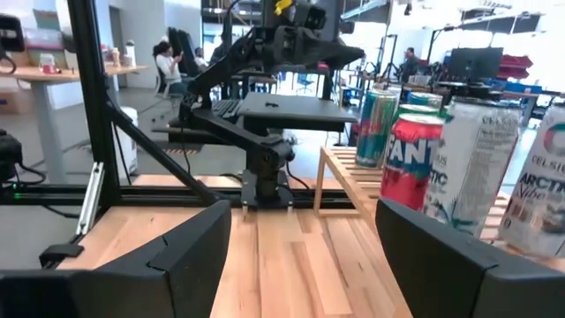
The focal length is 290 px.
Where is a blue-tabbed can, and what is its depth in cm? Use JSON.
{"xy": [377, 113], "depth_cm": 48.0}
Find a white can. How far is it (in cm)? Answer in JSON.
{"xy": [532, 225], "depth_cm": 29.2}
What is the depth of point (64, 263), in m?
0.473
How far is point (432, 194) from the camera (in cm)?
28.2
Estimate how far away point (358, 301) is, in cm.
44.1
